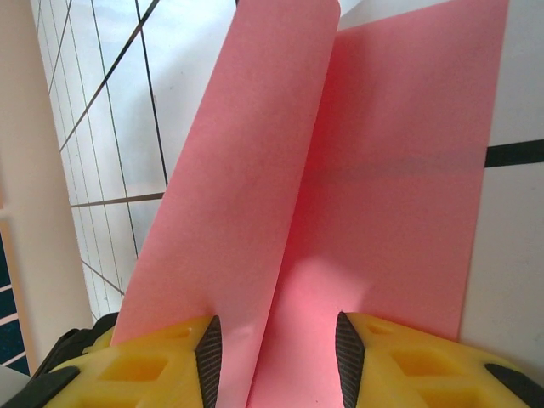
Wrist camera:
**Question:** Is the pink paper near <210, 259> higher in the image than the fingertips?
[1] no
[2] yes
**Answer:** [2]

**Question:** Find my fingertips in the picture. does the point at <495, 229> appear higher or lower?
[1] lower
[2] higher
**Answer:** [2]

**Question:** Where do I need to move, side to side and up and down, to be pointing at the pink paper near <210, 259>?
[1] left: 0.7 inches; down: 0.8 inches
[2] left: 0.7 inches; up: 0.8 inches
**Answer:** [2]

